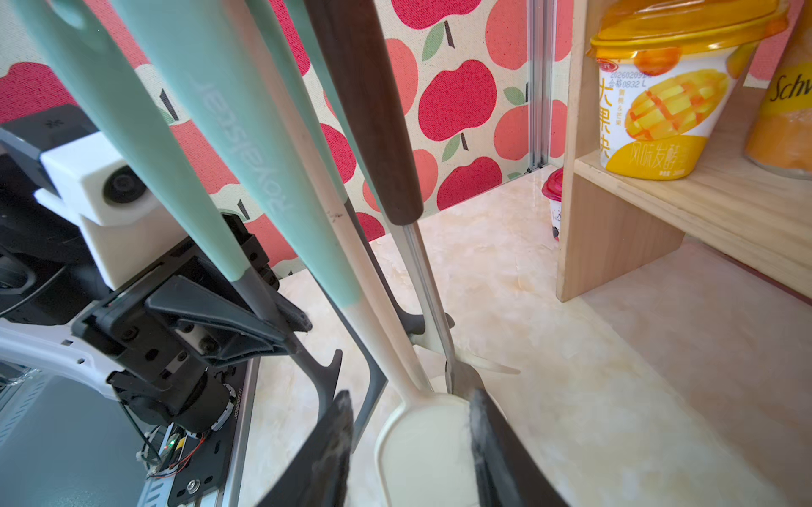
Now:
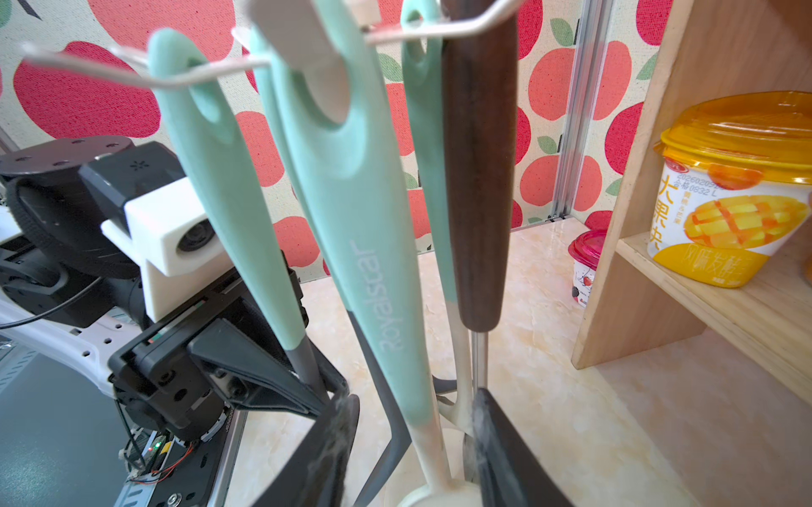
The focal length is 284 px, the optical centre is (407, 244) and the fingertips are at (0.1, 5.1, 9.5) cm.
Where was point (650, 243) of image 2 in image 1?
[601, 154]
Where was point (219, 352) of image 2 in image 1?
[177, 304]
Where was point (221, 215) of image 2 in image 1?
[118, 134]
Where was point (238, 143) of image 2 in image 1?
[112, 50]
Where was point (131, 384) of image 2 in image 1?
[98, 347]
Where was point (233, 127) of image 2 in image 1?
[104, 35]
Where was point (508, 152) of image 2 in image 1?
[367, 17]
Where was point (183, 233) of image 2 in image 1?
[105, 177]
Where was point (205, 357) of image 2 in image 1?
[163, 309]
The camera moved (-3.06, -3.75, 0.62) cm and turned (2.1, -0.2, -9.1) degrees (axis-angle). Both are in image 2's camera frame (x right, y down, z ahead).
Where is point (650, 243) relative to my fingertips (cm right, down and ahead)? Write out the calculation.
Same point in image 1: (601, 154)
Lens distortion: small, but non-square pixels can throw off triangulation
Estimated depth ≈ 25.1 cm
Right of the camera = (x - centre x) · depth / focal length = (650 - 407) · 25.1 / 284 = 21.5 cm
Down from the camera = (y - centre y) · depth / focal length = (243 - 244) · 25.1 / 284 = -0.1 cm
Offset = (right, down, depth) - fingertips = (21.5, -0.1, 25.1) - (0.1, 5.1, 9.5) = (21.4, -5.2, 15.6) cm
If I closed now, would that point be between the fingertips? no
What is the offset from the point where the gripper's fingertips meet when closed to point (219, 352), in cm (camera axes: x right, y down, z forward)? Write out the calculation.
Same point in image 1: (177, 304)
Lens distortion: small
With the camera's turn undone = (177, 304) rotated by (-2.1, 0.2, 9.1) degrees = (170, 277)
Shift in y = 277 - 352 = -75 px
Pixels from centre = 277 - 244 = 33 px
Depth = (focal length · move down - pixels from centre · move ahead) / shift = (284 · (-3.75) - 33 · 0.62) / (-75) = (-1065 - 20.46) / (-75) = -1085.46 / (-75) = 14.5 cm
Right of the camera ≈ -9.7 cm
Down from the camera ≈ 5.2 cm
Offset = (right, down, depth) - fingertips = (-9.7, 5.2, 14.5) - (0.1, 5.1, 9.5) = (-9.8, 0.1, 5.0) cm
If I closed now, would that point be between the fingertips? no
